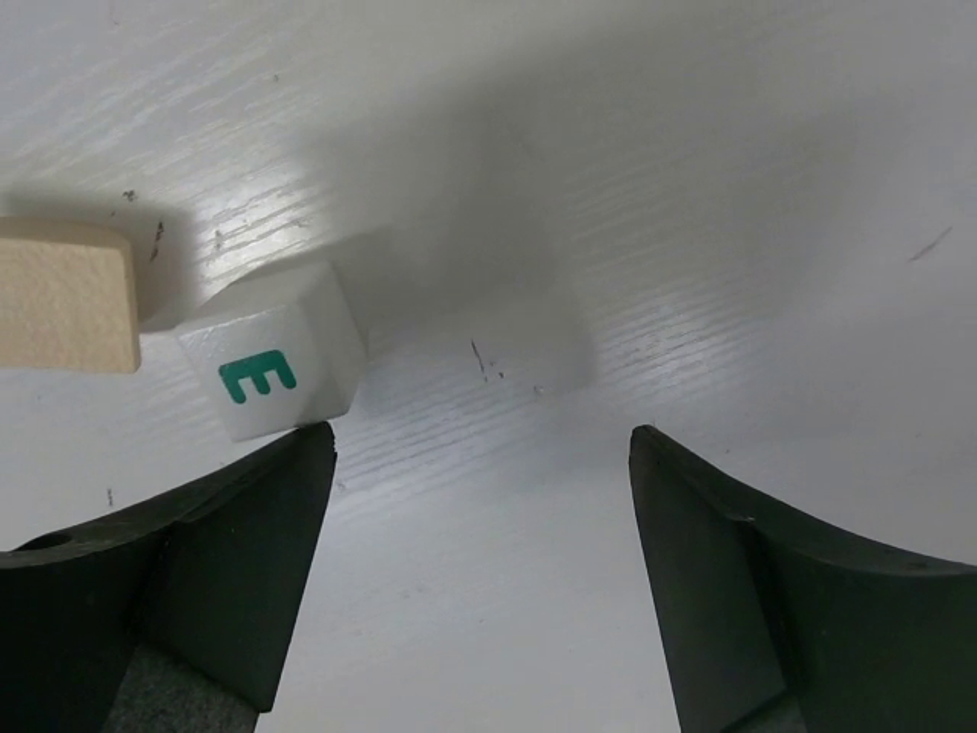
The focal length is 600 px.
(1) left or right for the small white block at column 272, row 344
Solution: Left.
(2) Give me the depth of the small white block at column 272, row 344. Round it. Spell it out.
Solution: Thirteen centimetres.
